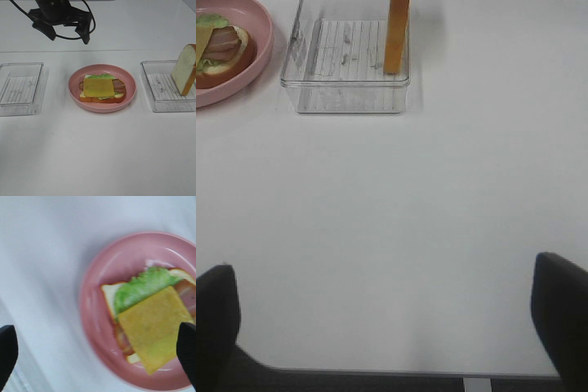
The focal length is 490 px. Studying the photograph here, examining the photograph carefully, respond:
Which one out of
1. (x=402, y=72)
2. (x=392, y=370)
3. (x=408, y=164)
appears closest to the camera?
(x=392, y=370)

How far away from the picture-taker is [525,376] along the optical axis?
340 millimetres

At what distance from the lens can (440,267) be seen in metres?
0.388

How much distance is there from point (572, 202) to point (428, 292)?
149 millimetres

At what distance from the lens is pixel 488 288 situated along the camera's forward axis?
378 mm

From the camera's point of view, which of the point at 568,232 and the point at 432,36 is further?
the point at 432,36

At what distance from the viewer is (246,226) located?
0.413 m

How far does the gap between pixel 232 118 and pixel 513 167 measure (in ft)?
0.904

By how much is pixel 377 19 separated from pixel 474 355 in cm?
40.1

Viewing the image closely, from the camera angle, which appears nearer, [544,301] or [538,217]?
[544,301]

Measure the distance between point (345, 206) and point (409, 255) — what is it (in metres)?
0.073

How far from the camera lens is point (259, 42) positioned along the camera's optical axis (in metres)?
0.544

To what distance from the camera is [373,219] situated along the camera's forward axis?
416 mm

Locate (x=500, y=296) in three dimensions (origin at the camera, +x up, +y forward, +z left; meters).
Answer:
(-0.076, 0.373, -0.081)

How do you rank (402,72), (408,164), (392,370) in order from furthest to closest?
1. (402,72)
2. (408,164)
3. (392,370)

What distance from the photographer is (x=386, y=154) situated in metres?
0.457

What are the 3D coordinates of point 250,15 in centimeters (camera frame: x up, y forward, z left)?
(20.8, 56.6, 16.3)

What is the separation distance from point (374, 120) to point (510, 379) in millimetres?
264

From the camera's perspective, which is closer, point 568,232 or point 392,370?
point 392,370

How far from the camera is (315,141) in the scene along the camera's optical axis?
1.535 feet

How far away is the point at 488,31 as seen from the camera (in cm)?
55.8

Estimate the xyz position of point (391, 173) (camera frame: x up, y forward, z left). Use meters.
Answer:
(0.020, 0.444, 0.000)

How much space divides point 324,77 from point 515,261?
277 millimetres
